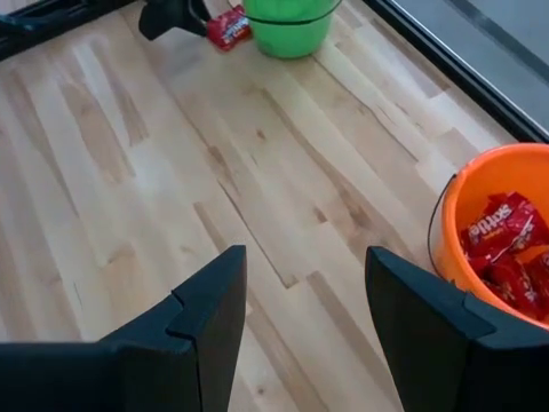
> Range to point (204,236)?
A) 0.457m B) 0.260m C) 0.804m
A
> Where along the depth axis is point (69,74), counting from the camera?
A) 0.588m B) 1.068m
A
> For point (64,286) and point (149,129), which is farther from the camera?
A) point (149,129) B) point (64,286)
A
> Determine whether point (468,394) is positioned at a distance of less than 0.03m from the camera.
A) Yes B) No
B
